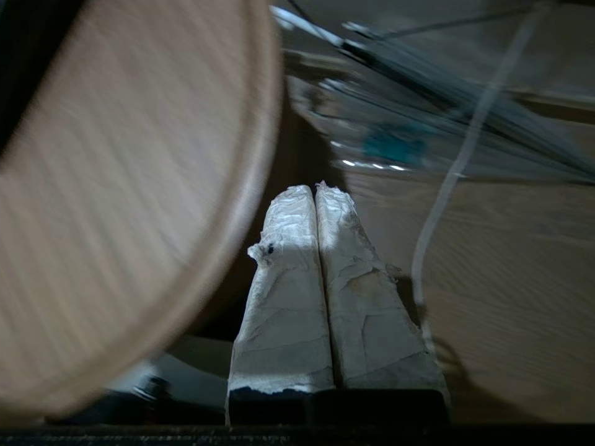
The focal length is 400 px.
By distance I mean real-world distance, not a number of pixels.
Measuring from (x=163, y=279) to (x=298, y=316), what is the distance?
6.00 inches

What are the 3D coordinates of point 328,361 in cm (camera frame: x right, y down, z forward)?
(0.6, 2.6, 7.5)

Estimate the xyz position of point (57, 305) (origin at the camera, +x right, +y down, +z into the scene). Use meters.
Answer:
(-0.136, 0.047, 0.218)

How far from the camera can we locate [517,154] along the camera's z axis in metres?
0.700

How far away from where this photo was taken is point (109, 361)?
0.668ft

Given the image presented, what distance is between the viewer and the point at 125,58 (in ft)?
0.750

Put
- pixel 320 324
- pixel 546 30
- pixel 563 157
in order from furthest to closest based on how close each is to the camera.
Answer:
pixel 563 157 > pixel 546 30 > pixel 320 324

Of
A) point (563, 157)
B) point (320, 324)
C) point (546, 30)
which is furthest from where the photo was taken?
point (563, 157)

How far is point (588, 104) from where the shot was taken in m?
0.719

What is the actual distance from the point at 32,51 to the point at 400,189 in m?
0.686

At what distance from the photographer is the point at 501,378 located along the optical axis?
79.4 cm

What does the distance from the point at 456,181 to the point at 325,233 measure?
754 millimetres

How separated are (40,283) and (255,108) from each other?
15.8cm

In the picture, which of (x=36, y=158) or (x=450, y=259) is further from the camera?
(x=450, y=259)

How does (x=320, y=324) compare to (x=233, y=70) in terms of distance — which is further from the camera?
(x=233, y=70)

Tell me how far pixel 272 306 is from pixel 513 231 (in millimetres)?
818

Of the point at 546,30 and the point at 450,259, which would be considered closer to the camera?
the point at 546,30

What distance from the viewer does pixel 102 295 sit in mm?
217

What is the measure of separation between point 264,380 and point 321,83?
0.748 meters

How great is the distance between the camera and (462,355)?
0.799 m

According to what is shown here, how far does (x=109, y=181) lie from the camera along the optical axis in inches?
8.93

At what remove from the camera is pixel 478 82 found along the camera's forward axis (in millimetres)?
642

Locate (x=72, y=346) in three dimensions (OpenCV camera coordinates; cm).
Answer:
(-12.4, 6.8, 21.2)
